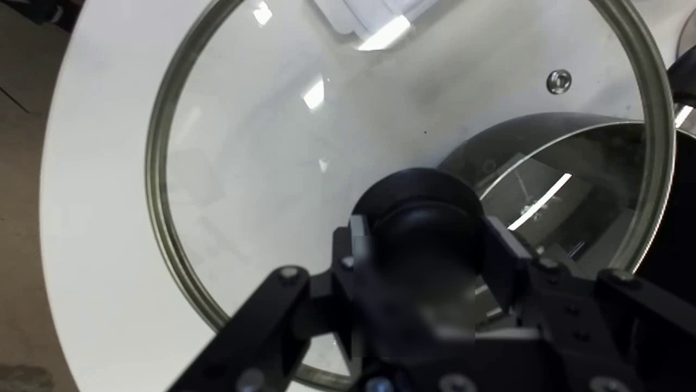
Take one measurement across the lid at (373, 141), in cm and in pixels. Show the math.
Actual size ~ 24.6 cm
Opposite edges: (147, 174), (669, 98)
Size in the image = sqrt((669 - 147)**2 + (174 - 98)**2) = 528 px
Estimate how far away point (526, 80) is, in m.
0.339
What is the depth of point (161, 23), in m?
0.289
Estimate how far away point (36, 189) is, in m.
1.060
